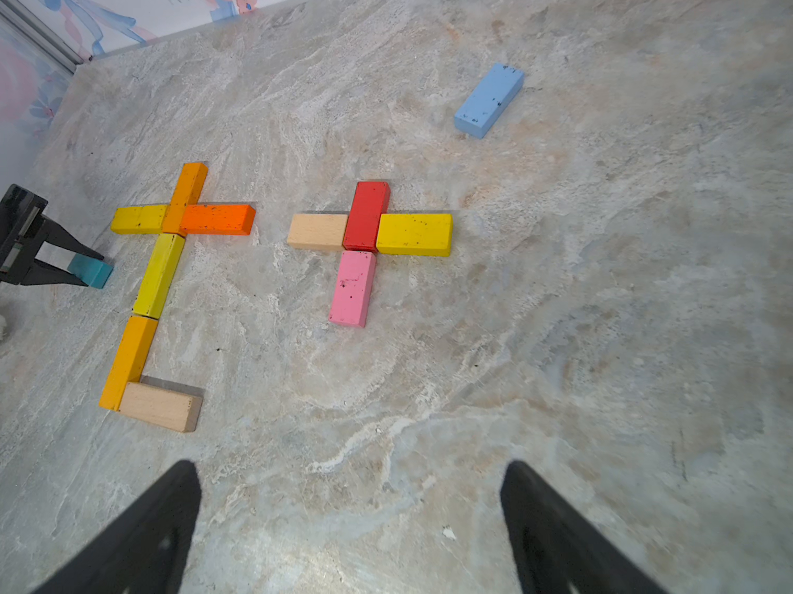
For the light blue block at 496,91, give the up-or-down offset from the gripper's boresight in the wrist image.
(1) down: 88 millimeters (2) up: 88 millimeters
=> (2) up: 88 millimeters
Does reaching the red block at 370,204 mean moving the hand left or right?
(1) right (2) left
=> (1) right
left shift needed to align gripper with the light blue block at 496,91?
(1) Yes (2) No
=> (2) No
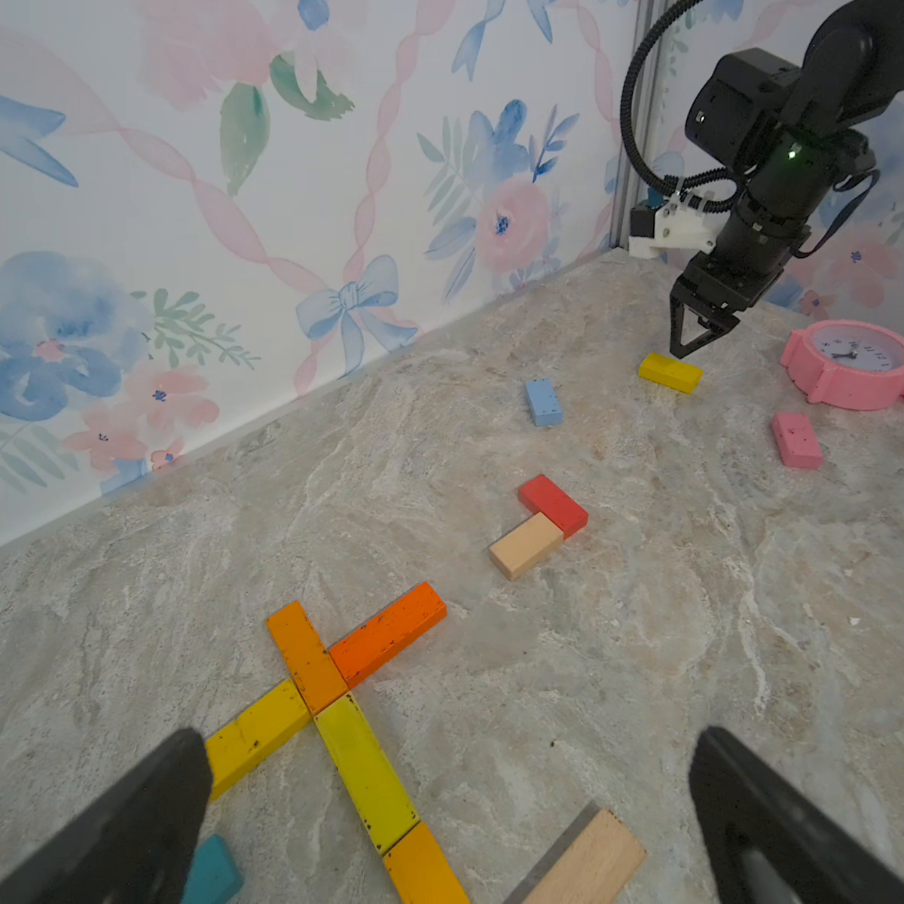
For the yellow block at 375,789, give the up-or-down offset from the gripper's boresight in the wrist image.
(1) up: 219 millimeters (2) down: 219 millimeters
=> (2) down: 219 millimeters
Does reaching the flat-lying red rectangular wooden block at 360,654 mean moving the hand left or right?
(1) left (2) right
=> (1) left
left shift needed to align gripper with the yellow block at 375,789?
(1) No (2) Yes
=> (2) Yes
